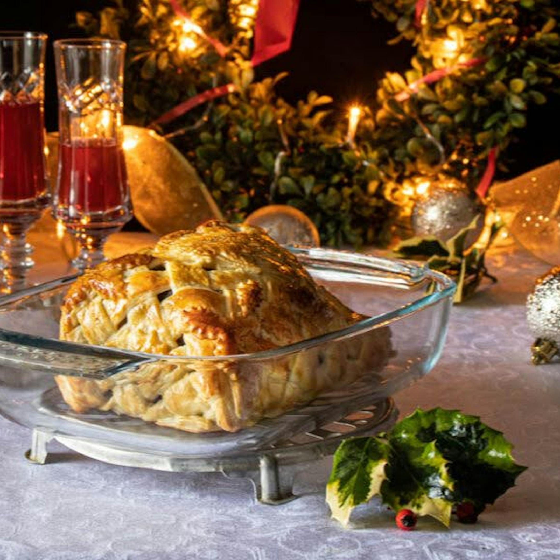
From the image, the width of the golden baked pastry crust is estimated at 112mm.
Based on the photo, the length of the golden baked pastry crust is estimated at 177mm.
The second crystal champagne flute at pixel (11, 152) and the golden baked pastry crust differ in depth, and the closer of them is the golden baked pastry crust.
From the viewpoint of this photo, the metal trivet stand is 997mm away.
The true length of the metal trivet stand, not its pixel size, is 197mm.
